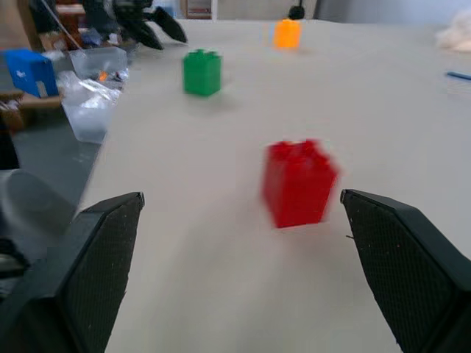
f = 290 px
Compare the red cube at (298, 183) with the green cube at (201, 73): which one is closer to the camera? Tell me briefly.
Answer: The red cube is closer.
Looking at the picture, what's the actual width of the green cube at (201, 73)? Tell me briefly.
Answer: Maybe 42 mm.
